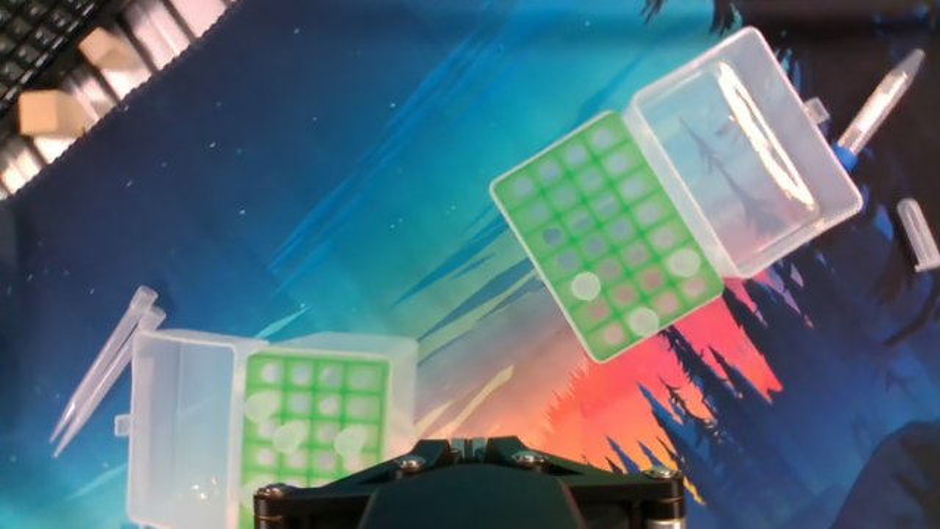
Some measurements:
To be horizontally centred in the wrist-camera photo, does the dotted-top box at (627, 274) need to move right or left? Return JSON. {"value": "left"}
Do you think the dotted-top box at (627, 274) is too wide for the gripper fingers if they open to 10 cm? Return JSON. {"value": false}
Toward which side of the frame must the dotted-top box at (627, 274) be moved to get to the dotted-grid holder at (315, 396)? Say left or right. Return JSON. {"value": "left"}
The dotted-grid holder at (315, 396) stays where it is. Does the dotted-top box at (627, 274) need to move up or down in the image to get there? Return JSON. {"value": "down"}
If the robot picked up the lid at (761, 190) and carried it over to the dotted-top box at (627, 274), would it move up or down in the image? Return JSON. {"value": "down"}
